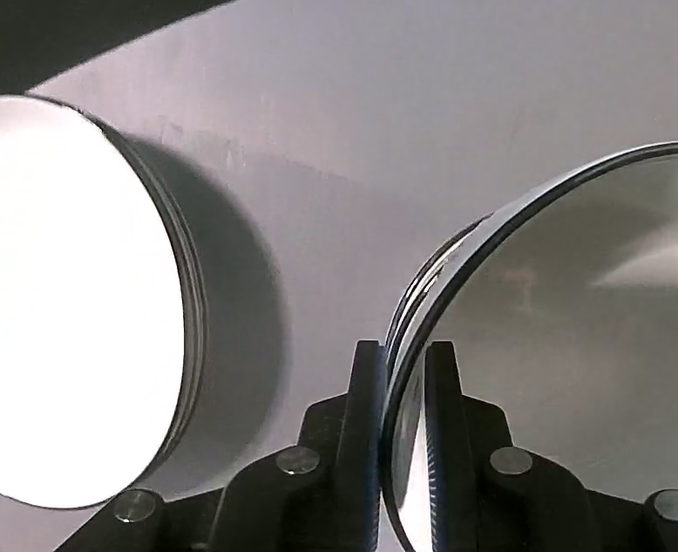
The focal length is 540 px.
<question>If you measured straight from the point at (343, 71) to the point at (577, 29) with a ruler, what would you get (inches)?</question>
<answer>Looks like 4 inches.</answer>
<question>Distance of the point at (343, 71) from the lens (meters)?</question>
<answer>Somewhere near 0.22 meters.</answer>
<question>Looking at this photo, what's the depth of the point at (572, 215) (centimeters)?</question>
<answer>12 centimeters.</answer>
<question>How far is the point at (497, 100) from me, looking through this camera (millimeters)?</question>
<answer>Around 215 millimeters.</answer>
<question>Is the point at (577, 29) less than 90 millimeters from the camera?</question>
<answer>no</answer>
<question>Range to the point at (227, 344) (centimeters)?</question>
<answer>The point at (227, 344) sits about 23 centimeters away.</answer>
